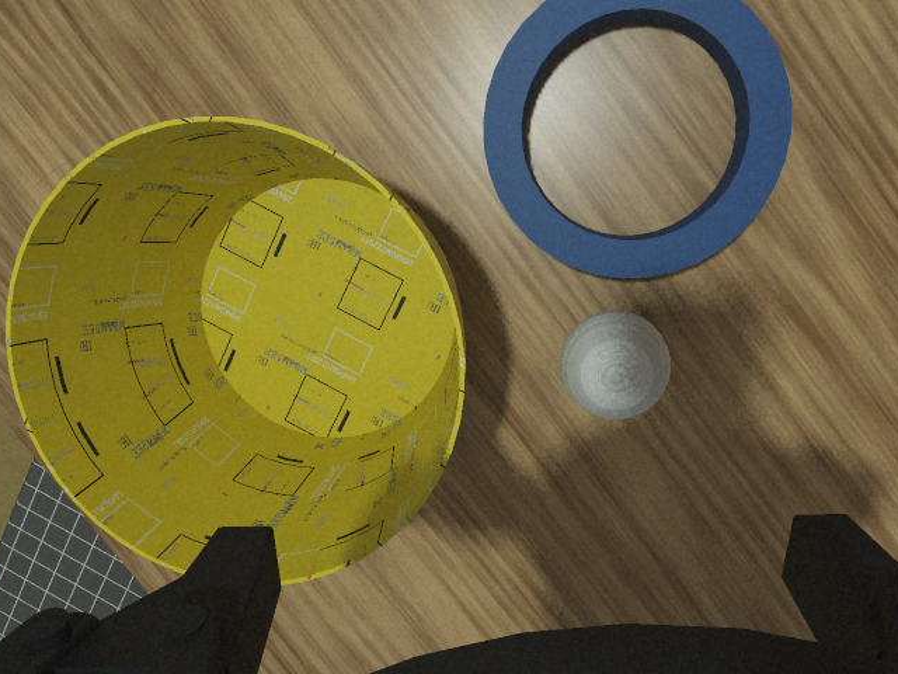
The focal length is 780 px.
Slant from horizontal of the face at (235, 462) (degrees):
79°
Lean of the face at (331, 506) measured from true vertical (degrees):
10°
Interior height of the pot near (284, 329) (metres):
0.090 m
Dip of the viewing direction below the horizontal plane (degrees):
75°
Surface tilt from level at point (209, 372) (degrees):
79°
